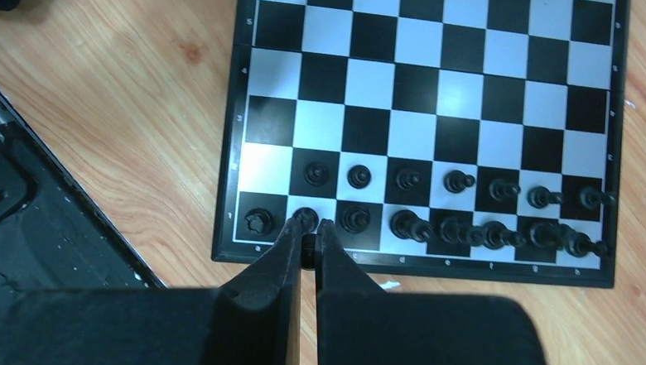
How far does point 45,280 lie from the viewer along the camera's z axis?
23.3 centimetres

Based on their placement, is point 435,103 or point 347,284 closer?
point 347,284

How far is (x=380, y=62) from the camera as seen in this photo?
0.238 meters

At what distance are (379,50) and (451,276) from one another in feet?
0.523

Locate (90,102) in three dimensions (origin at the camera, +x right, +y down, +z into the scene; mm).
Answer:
(-157, -54, 240)

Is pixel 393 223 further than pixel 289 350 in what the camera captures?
Yes

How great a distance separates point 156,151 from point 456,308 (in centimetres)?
24.6

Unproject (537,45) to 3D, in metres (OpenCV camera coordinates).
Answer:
(0.151, -0.097, 0.246)

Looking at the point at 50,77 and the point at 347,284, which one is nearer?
the point at 347,284

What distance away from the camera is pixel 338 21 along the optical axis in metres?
0.237

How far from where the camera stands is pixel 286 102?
233 mm

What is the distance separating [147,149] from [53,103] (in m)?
0.069

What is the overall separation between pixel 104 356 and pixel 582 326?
12.85 inches

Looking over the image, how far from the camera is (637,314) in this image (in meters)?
0.264

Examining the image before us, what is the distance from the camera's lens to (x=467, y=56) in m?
0.242

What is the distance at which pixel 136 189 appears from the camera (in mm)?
240

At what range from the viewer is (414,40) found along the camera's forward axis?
0.240 m
